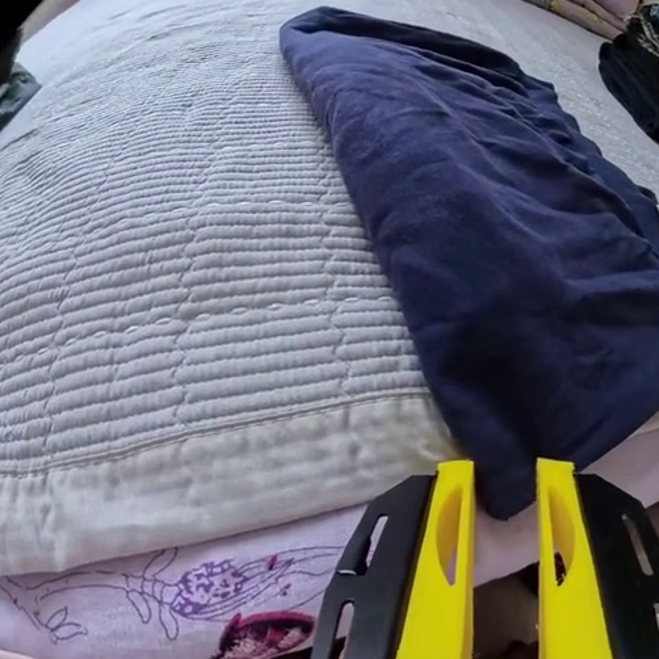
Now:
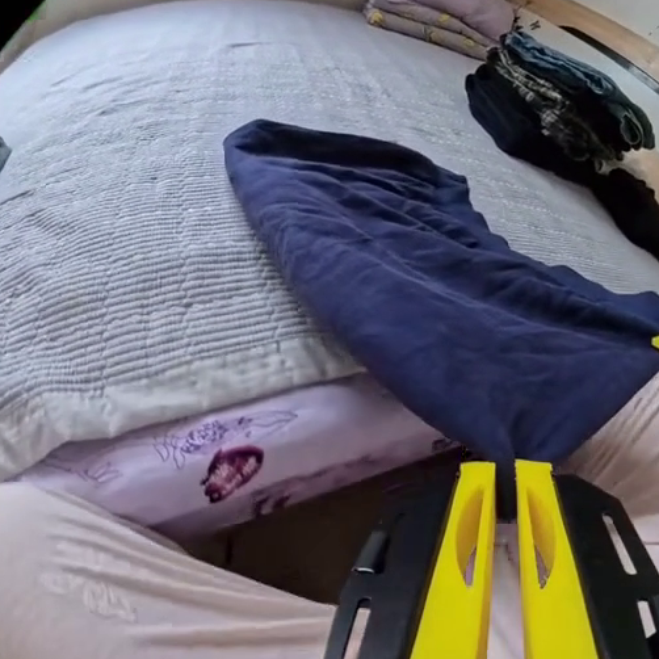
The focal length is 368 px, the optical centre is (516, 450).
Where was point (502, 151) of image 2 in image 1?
[645, 134]
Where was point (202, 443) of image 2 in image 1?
[207, 596]
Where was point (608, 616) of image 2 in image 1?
on the gripper
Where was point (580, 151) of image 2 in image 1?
out of view
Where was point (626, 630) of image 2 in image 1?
on the gripper
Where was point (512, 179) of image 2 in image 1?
out of view
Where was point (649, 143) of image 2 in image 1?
out of view
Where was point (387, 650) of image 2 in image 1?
on the gripper
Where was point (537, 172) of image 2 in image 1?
out of view
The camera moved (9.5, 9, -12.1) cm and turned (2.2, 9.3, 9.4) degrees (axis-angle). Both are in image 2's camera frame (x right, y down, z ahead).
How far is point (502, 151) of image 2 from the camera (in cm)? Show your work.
Same point in image 1: (645, 134)
Lens distortion: too large to triangulate
Estimated depth ≈ 70.3 cm
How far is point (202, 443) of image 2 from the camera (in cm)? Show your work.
Same point in image 1: (207, 596)
Lens distortion: too large to triangulate
Estimated depth ≈ 20.9 cm
